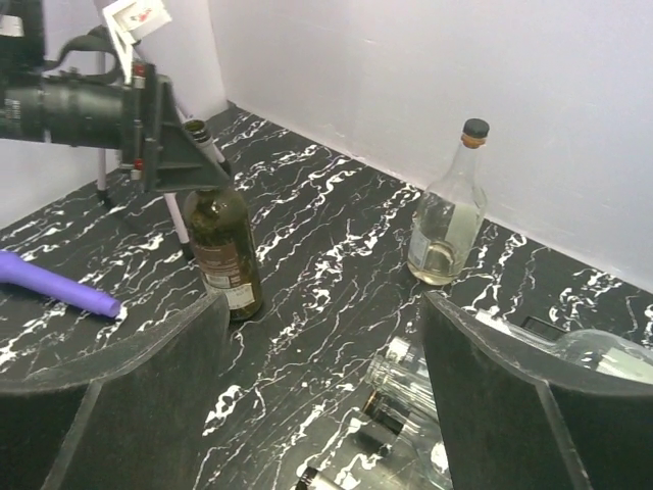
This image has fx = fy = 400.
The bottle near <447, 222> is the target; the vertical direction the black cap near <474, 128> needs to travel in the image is down.
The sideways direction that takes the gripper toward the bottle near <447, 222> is right.
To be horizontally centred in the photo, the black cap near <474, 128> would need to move left.
